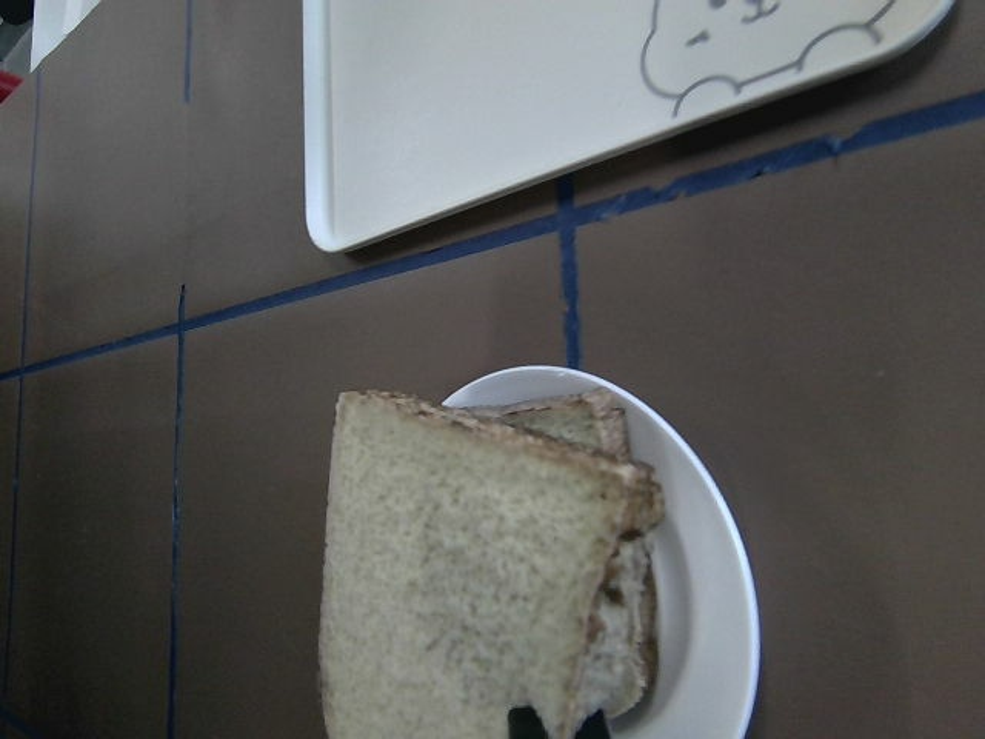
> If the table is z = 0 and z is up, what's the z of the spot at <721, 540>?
Around 3.0cm.
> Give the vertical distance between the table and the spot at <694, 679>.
Around 2.3cm.
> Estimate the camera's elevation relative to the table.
Around 29.3cm.
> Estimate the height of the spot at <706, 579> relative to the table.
Around 2.4cm.
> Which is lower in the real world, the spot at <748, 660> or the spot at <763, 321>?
The spot at <763, 321>.
